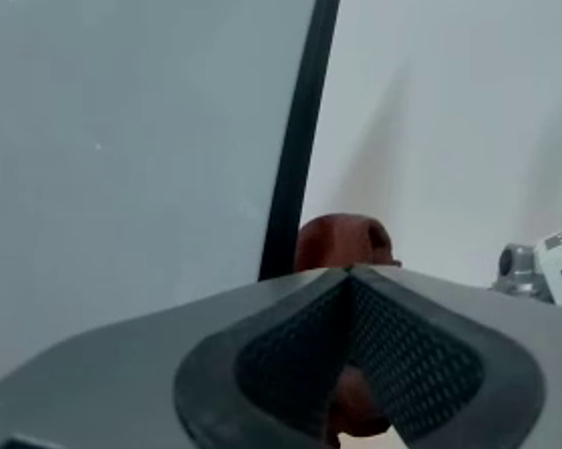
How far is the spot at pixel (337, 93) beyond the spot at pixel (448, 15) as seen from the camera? 16.5 centimeters.
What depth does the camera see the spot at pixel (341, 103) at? 52.9 centimeters.
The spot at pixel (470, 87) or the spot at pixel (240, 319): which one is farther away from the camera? The spot at pixel (470, 87).
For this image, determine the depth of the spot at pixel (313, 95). 16.0 centimeters.
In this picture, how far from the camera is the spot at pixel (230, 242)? 14.8 centimeters.
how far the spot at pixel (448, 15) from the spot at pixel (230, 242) 51.5 centimeters.
